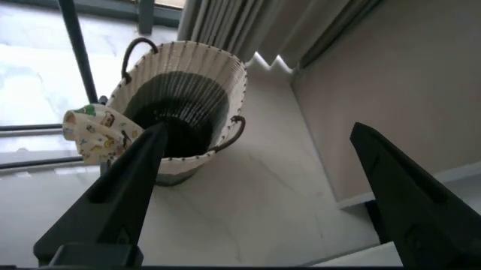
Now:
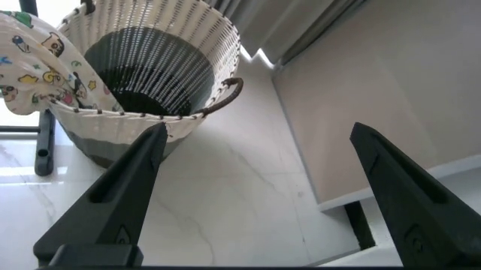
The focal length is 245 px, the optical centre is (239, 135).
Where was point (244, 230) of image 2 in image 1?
[265, 229]
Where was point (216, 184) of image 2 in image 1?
[239, 190]
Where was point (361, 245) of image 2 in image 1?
[381, 239]
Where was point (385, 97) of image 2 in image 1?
[396, 102]
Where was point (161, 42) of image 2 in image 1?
[183, 79]
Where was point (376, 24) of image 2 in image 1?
[388, 28]
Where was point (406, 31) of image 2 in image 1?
[416, 36]
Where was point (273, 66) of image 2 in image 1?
[291, 71]
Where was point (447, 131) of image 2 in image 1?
[456, 137]
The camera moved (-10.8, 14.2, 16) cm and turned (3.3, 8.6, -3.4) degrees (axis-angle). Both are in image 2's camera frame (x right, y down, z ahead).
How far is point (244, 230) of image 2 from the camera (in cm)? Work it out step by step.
In image 1: (265, 229)
Lens distortion: small
With the camera's turn undone = (265, 229) rotated by (-3.3, -8.6, 3.4) degrees = (222, 246)
Parallax in x = 222 − 244 = -22 px
Pixels from centre = 222 − 239 = -17 px
Depth = (focal length × move right − pixels from centre × move ahead) / parallax = (245 × (-10.8) − (-17) × 16) / (-22) = (-2646 − (-272)) / (-22) = -2374 / (-22) = 107.9 cm
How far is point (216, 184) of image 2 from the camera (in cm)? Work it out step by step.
In image 1: (239, 190)
Lens distortion: small
With the camera's turn undone = (239, 190) rotated by (-3.3, -8.6, 3.4) degrees = (198, 205)
Parallax in y = 205 − 184 = 21 px
Pixels from centre = 205 − 135 = 70 px
Depth = (focal length × move down − pixels from centre × move ahead) / parallax = (245 × 14.2 − 70 × 16) / 21 = (3479 − 1120) / 21 = 2359 / 21 = 112.3 cm
